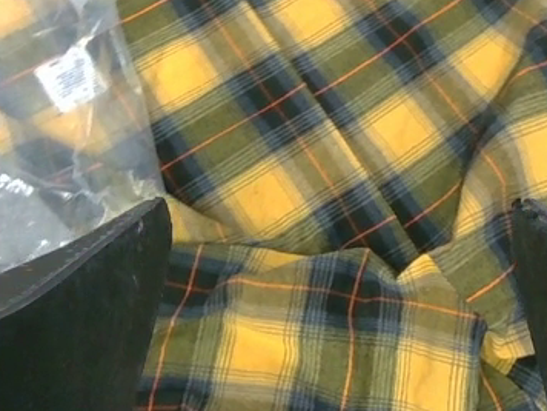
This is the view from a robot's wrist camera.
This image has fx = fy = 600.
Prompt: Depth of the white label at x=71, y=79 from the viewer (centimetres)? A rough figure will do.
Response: 48 centimetres

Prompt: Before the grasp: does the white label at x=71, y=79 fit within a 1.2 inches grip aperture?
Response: No

